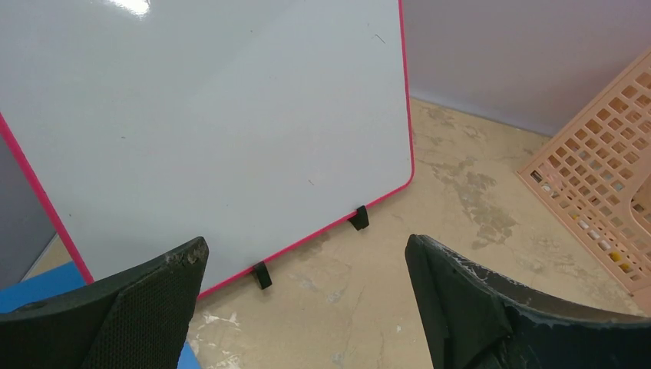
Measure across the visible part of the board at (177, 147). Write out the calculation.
True size ≈ 42.7 cm
Endpoints: (11, 147), (411, 147)
Size in the image = 411 − 11 = 400 px
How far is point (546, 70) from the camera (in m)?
0.64
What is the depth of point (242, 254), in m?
0.36
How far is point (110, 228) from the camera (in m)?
0.28
